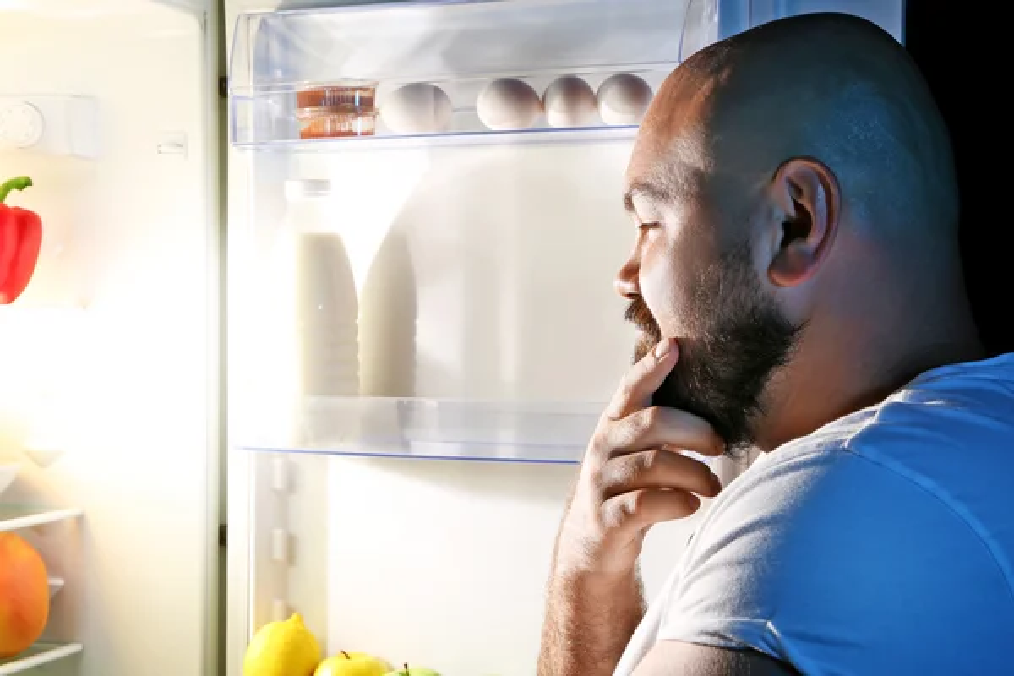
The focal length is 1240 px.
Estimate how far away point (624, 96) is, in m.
1.395
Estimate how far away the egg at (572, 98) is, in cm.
141.1
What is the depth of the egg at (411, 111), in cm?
145.2
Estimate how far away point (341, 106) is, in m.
1.469
